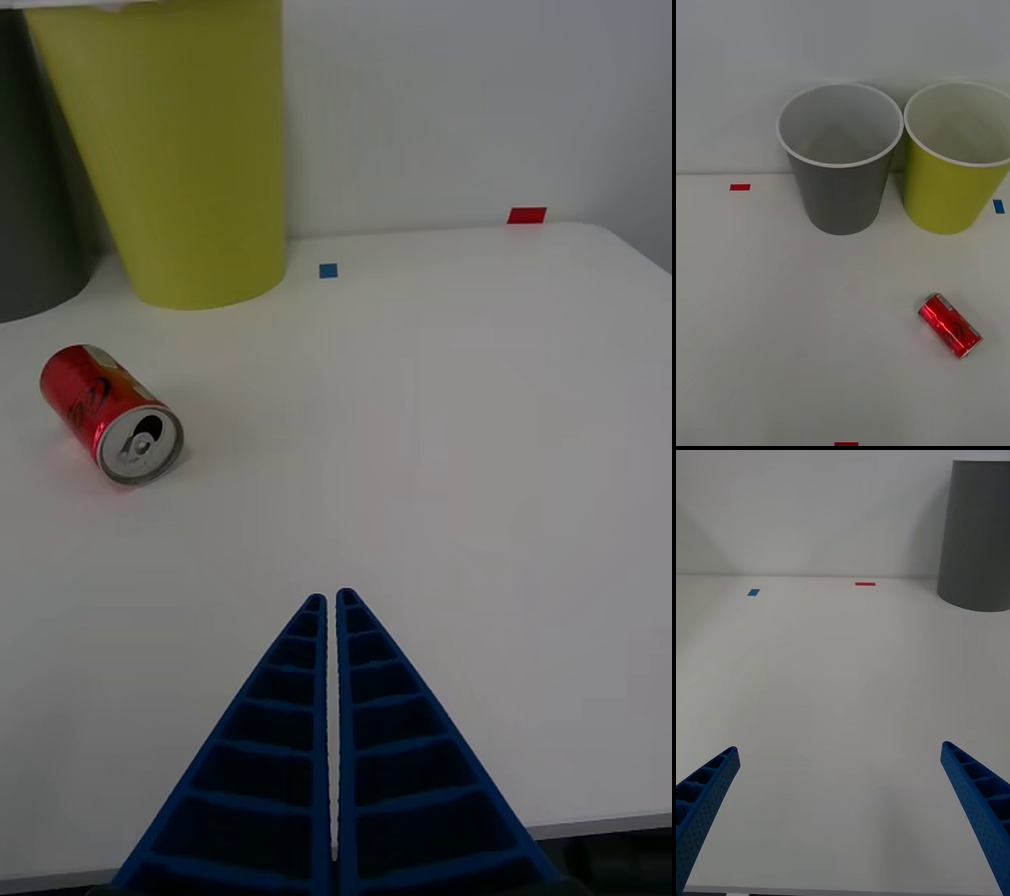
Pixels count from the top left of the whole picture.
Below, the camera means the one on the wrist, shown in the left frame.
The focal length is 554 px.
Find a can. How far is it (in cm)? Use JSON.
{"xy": [111, 413], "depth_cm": 30.4}
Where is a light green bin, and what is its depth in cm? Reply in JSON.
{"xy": [176, 147], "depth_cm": 42.0}
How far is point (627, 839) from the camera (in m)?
0.189
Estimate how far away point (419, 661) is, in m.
0.236
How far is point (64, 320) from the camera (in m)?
0.515
